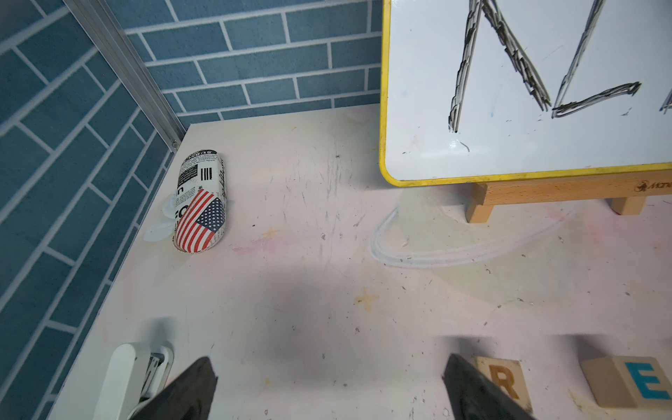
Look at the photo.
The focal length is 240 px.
point 475,334 depth estimate (cm):
21
point 362,190 to point 306,197 straight line (cm):
8
point 459,308 depth value (cm):
22
front-most of point 393,73, point 306,197:
point 393,73
nearer the camera, point 179,63 or point 484,21:
point 484,21
true distance point 475,334 to point 459,308 (cm):
2
